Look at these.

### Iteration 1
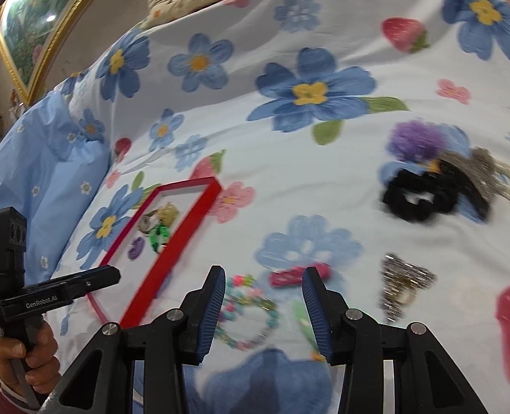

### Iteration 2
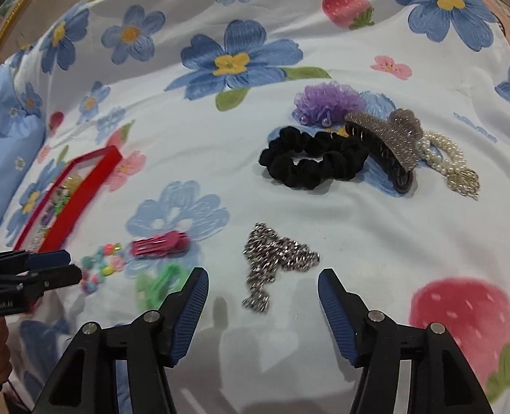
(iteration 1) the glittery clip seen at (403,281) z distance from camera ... 6.1 inches
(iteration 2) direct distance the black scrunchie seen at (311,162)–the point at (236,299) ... 4.4 inches
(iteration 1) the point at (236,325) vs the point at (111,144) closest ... The point at (236,325)
